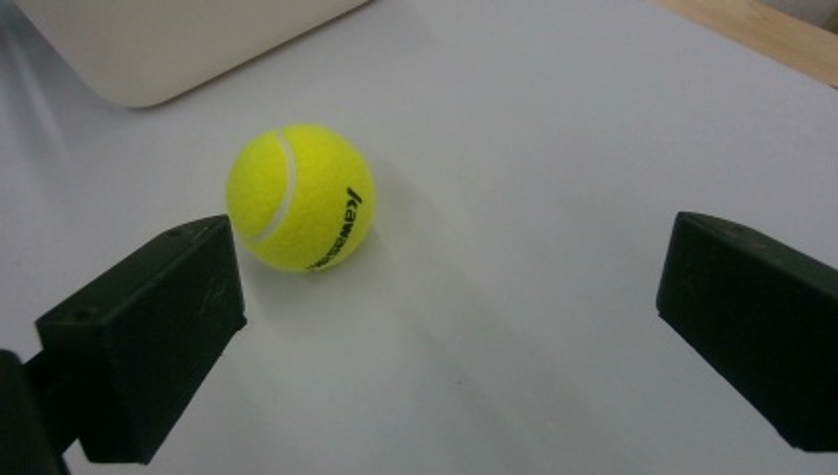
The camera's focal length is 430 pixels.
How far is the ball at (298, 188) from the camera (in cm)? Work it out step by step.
True size ≈ 6.2 cm
Edge pixels: (282, 129), (321, 270)
Size in the image = √((321 − 282)² + (270 − 129)²) = 146 px
Distance = focal length × true size / size in the image = 430 × 6.2 / 146 = 18.3 cm
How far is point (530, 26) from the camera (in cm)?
32.0
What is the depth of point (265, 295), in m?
0.21
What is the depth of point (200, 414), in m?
0.18
